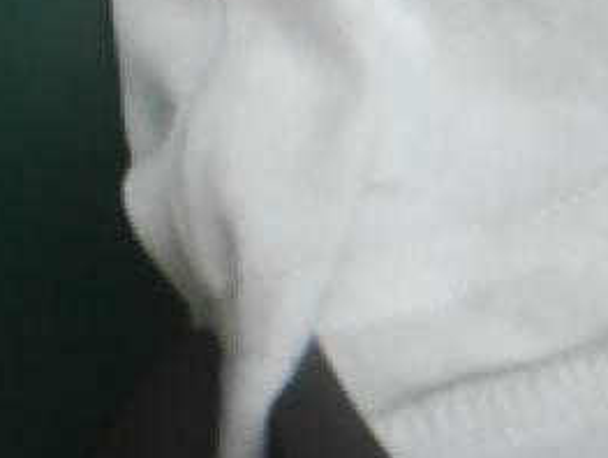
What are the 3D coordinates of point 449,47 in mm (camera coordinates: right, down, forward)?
(23, -29, 179)

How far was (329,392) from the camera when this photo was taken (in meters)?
0.103

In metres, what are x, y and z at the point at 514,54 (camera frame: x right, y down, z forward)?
(0.033, -0.028, 0.181)

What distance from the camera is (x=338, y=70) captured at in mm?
171

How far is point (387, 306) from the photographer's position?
17.3 cm

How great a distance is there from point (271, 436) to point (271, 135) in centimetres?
7.6

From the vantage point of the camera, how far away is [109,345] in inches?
6.90

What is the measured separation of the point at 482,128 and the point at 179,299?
54 mm

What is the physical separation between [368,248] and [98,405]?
0.047 meters

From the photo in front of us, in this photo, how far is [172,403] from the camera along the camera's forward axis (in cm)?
10.0

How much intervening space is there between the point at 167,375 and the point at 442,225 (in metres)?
0.081

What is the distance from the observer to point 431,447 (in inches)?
6.88

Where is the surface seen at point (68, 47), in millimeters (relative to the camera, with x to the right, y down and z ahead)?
(-36, -28, 172)

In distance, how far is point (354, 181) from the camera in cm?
16.9

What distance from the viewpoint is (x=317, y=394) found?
0.102m

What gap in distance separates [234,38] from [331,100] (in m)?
0.017

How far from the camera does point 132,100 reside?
0.173 meters

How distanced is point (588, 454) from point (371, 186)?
0.052 metres
